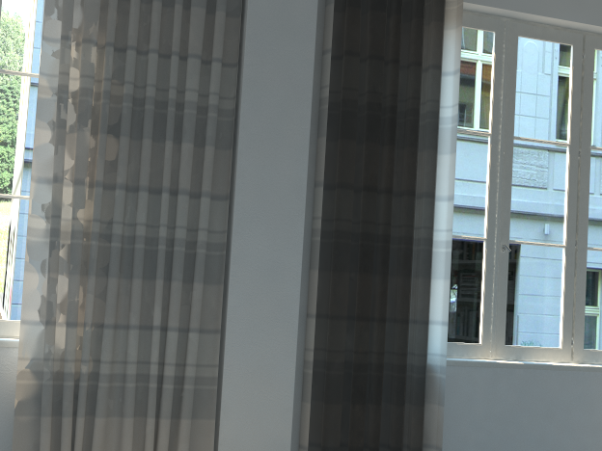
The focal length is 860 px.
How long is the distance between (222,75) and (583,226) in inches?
93.4

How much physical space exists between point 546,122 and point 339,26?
4.73ft

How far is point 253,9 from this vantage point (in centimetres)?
430

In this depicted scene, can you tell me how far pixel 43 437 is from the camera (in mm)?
3816

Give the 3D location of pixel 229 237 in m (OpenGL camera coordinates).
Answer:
(-0.36, -0.06, -4.26)

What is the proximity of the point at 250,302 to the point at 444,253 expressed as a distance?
3.75 ft

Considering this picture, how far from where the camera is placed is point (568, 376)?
16.4 feet

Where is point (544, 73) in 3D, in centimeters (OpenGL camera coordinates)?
(143, 90, -516)

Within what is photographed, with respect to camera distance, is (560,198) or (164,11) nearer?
(164,11)

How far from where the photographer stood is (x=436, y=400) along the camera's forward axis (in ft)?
15.2

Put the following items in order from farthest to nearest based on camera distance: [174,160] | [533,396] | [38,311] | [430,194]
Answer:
[533,396] → [430,194] → [174,160] → [38,311]

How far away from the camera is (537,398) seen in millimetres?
4907

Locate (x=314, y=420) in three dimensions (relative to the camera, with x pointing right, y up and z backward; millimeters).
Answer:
(65, -1003, -4407)

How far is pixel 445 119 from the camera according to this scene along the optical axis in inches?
187

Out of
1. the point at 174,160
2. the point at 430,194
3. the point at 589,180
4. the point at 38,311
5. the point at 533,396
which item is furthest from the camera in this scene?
the point at 589,180

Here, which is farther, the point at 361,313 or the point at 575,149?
the point at 575,149

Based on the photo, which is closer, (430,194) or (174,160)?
(174,160)

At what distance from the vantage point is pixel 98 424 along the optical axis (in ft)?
12.9

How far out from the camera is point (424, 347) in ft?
14.8

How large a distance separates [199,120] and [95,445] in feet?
5.41

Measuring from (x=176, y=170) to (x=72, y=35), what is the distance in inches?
32.2

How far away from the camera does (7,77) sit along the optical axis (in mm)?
4080

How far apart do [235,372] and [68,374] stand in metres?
0.81
